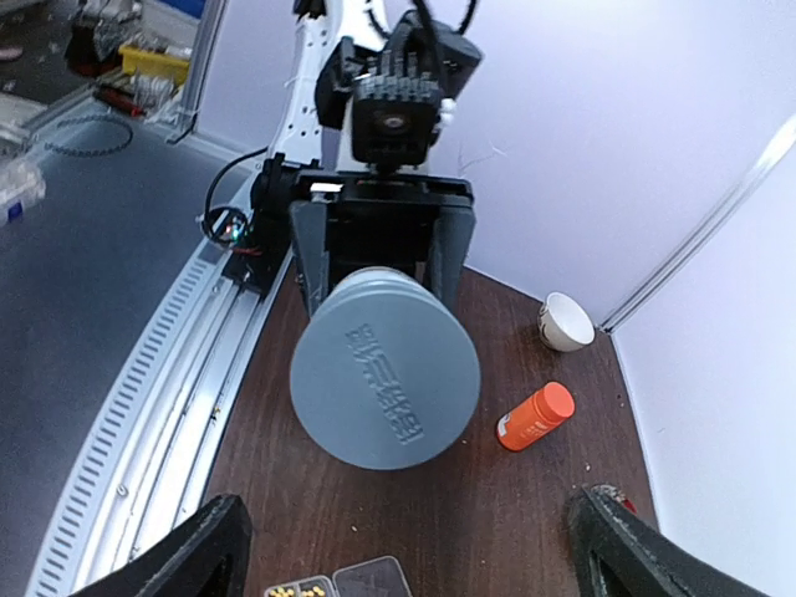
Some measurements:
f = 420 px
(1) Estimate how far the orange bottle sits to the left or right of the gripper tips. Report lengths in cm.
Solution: Right 17.4 centimetres
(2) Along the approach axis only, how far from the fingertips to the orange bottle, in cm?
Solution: About 32.6 centimetres
